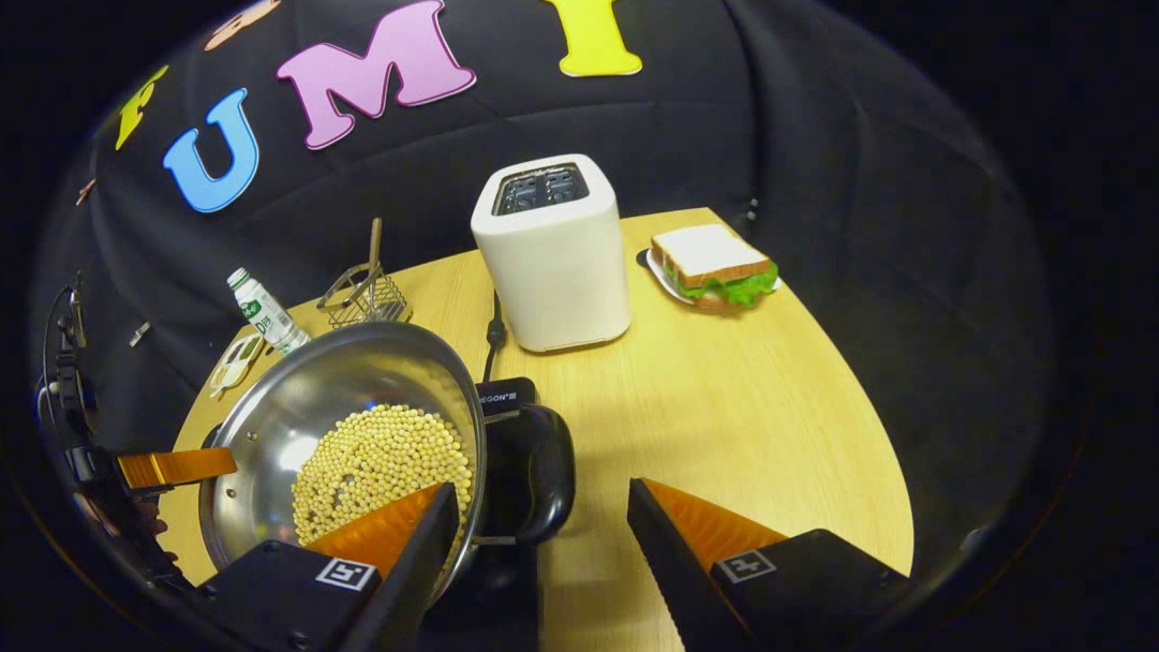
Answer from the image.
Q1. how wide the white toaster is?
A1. 117 millimetres.

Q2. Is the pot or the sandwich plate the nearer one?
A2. The pot.

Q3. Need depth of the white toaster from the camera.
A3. 266 millimetres.

